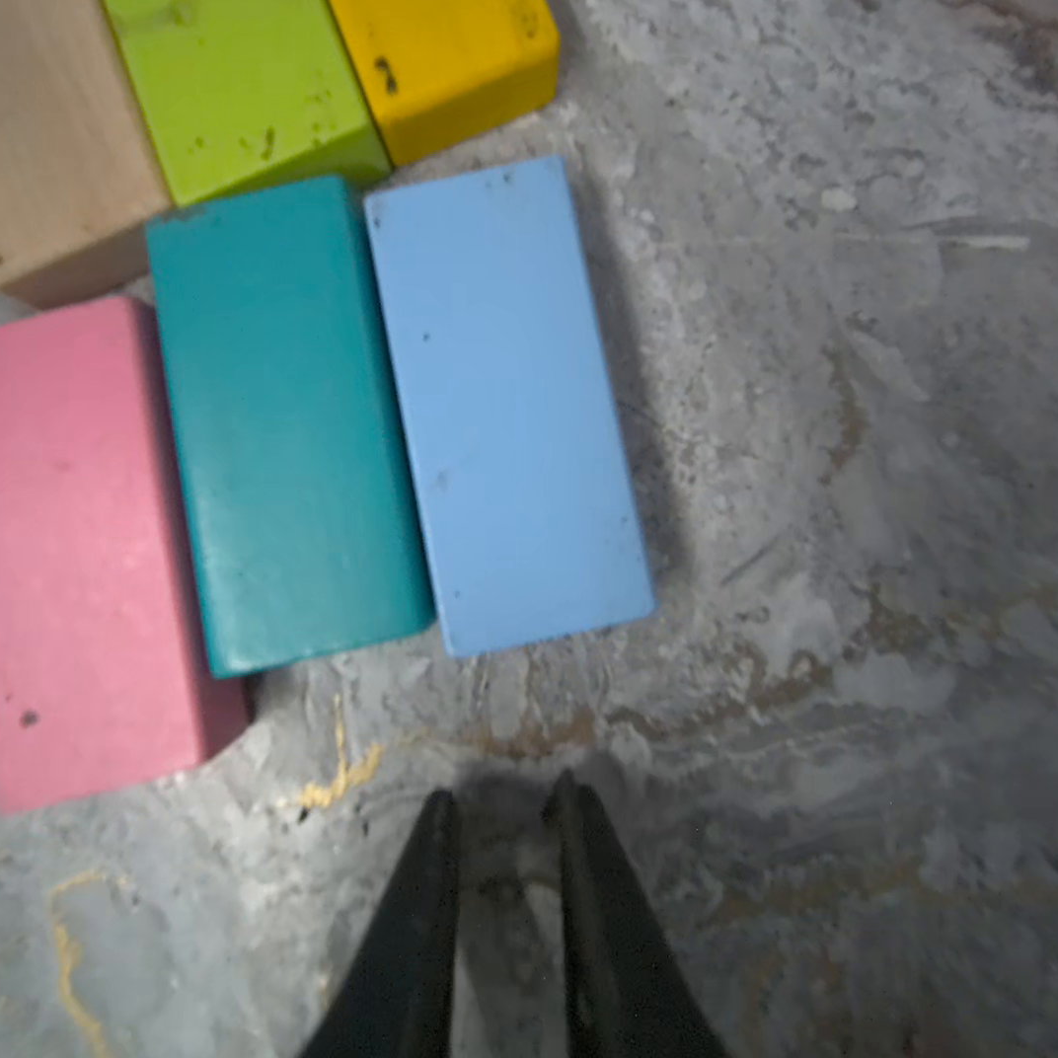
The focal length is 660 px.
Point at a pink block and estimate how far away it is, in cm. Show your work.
Position in the image: (104, 702)
Edge pixels: (17, 323), (128, 784)
Apparent size = √((128 - 17)² + (784 - 323)²) = 474 px
Actual size ≈ 5.9 cm
Distance = focal length × actual size / apparent size = 660 × 5.9 / 474 = 8.2 cm
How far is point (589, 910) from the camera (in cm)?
6.9
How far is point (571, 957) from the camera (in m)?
0.067
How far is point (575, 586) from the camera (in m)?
0.087
